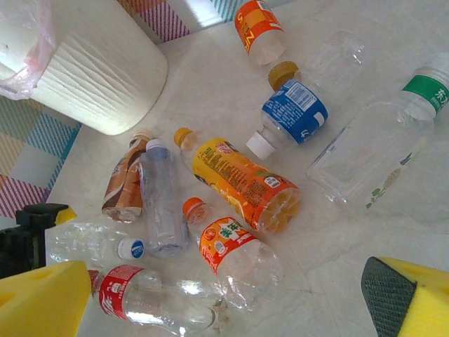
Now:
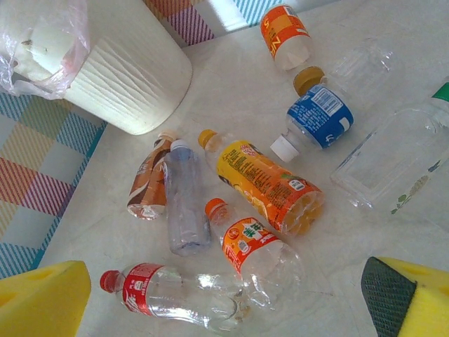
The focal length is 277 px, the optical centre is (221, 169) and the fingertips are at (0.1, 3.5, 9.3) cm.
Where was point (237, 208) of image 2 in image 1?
[214, 208]
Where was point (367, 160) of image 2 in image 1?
[341, 155]
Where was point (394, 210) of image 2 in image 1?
[368, 204]
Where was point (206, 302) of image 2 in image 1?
[184, 311]
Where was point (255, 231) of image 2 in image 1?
[231, 231]
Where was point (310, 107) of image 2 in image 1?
[284, 103]
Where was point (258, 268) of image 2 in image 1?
[235, 269]
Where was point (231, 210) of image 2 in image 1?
[208, 209]
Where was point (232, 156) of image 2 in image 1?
[207, 154]
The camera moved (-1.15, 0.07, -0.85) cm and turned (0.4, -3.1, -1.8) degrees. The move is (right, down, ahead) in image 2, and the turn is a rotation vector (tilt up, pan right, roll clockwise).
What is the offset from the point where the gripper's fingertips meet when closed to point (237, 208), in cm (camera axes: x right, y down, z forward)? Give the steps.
In image 1: (214, 208)
Lens distortion: small
With the camera's turn undone = (214, 208) rotated by (-0.4, 3.1, 1.8) degrees = (228, 210)
Shift in x = 228 - 237 = -9 px, too small to triangulate
Depth by eye ≈ 34.5 cm
Right of the camera = (x - centre x) · depth / focal length = (237 - 221) · 34.5 / 277 = 2.0 cm
Down from the camera = (y - centre y) · depth / focal length = (208 - 169) · 34.5 / 277 = 4.9 cm
Offset = (right, down, depth) - fingertips = (2.0, 4.9, 34.5) - (0.1, 3.5, 9.3) = (1.9, 1.4, 25.2) cm
Would closing now pinch that exact spot? no
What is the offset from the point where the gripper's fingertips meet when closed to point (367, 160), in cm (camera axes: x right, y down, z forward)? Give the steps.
In image 1: (341, 155)
Lens distortion: small
With the camera's turn undone = (341, 155) rotated by (-0.4, 3.1, 1.8) degrees = (360, 161)
Shift in x = 360 - 367 = -7 px, too small to triangulate
Depth by eye ≈ 24.7 cm
Right of the camera ≈ 13.2 cm
Down from the camera ≈ -0.8 cm
Offset = (right, down, depth) - fingertips = (13.2, -0.8, 24.7) - (0.1, 3.5, 9.3) = (13.1, -4.3, 15.4) cm
Would closing now pinch that exact spot? no
